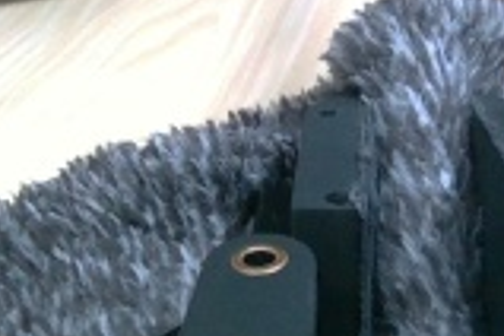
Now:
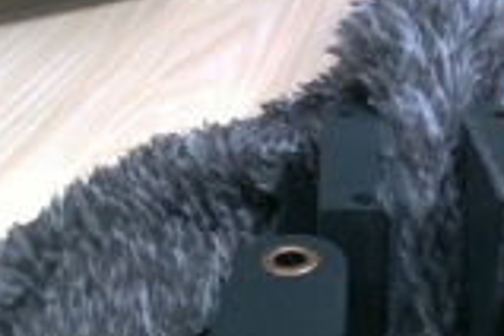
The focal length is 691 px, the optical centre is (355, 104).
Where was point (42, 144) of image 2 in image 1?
out of view
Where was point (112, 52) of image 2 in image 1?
[62, 45]
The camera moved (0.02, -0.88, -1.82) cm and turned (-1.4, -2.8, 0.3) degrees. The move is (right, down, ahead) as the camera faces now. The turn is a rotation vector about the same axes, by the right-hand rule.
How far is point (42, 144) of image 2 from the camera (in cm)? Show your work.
In image 1: out of view, so can't triangulate
Depth by eye ~ 29.9 cm
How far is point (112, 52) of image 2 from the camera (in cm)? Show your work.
In image 1: (62, 45)
Lens distortion: small
With the camera's turn undone = (62, 45) rotated by (1.4, 2.8, -0.3) degrees = (100, 31)
Disparity in y = 31 - 52 = -21 px
Pixels from centre = 31 - 104 = -73 px
Depth = (focal length * move down - pixels from centre * move ahead) / disparity = (691 * (-0.88) - (-73) * (-1.82)) / (-21) = (-608.08 - 132.86) / (-21) = -740.94 / (-21) = 35.3 cm
